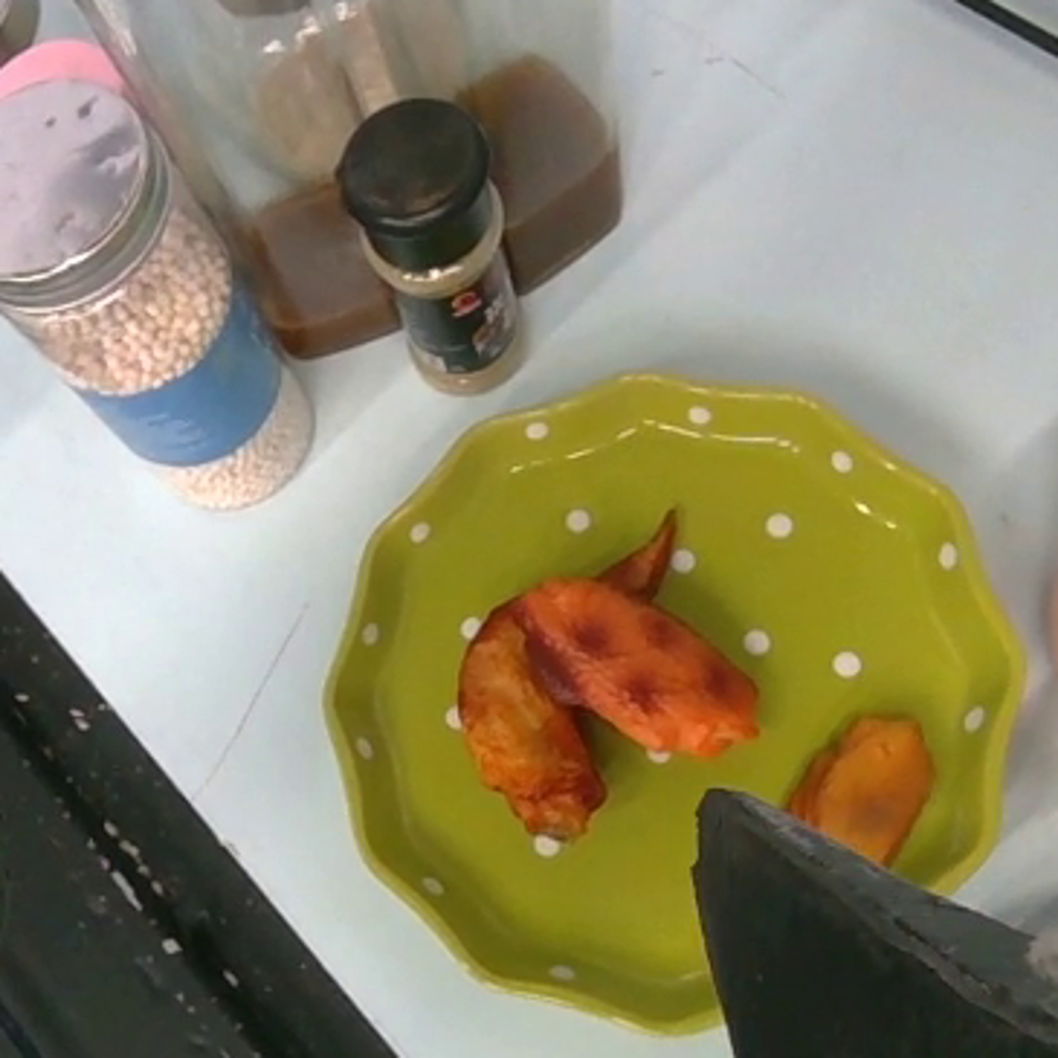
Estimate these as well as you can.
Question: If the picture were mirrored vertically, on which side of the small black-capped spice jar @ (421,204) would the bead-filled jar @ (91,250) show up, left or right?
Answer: Left.

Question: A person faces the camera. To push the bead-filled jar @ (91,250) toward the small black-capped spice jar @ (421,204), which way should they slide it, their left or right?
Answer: Left.

